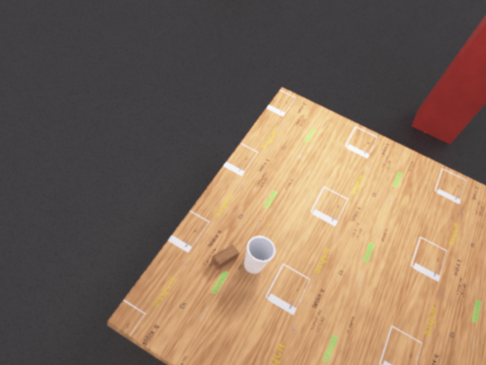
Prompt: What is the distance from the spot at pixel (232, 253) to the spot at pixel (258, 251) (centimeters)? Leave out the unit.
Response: 6.7

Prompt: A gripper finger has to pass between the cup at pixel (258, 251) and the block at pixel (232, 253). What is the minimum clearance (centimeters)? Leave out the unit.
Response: 1.7

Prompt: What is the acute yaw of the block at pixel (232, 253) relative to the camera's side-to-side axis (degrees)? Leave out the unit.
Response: 38

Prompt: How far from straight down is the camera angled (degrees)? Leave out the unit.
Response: 38

